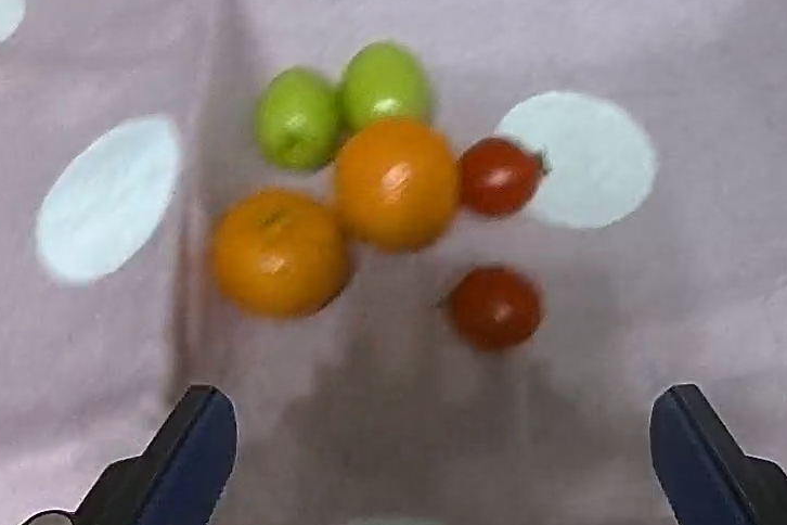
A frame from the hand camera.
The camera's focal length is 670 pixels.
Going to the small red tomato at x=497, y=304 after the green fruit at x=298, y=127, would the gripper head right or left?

right

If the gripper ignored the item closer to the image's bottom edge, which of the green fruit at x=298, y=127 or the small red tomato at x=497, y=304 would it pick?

the green fruit

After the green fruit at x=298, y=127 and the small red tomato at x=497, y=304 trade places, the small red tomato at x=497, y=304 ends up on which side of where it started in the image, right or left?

left

